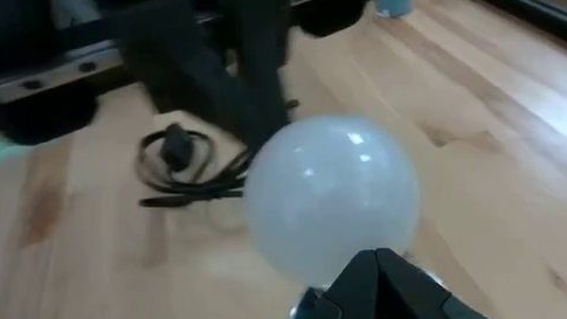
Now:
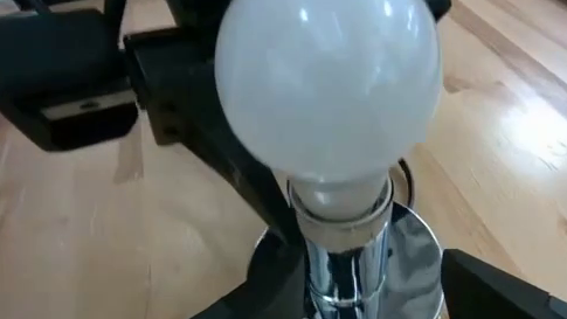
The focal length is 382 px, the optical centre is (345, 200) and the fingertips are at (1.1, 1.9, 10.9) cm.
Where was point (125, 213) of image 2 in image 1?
[156, 297]
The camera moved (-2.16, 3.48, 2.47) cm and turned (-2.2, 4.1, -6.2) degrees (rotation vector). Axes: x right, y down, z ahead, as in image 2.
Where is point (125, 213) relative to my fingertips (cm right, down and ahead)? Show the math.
In image 1: (156, 297)
Lens distortion: small
Without the rotation = (156, 297) rotated by (2.2, -4.1, 6.2) degrees = (113, 262)
Disparity in y = 262 - 213 = 49 px
Pixels from centre = 262 - 200 = 62 px
Depth = (focal length * move down - pixels from centre * move ahead) / disparity = (382 * 3.48 - 62 * 2.47) / 49 = (1329.36 - 153.14) / 49 = 1176.22 / 49 = 24.0 cm
Right of the camera = (x - centre x) * depth / focal length = (125 - 345) * 24.0 / 382 = -13.8 cm
Down from the camera = (y - centre y) * depth / focal length = (213 - 200) * 24.0 / 382 = 0.8 cm
Offset = (right, down, depth) - fingertips = (-13.8, 0.8, 24.0) - (1.1, 1.9, 10.9) = (-14.9, -1.1, 13.1) cm
If I closed now, would that point be between the fingertips? no
